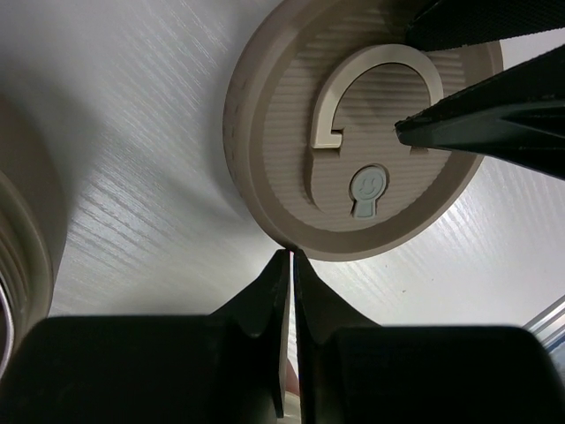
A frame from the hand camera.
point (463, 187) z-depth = 16 centimetres.
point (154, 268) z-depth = 15 centimetres.
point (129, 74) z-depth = 11 centimetres.
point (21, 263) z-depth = 8 centimetres.
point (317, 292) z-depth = 9 centimetres.
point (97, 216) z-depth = 13 centimetres.
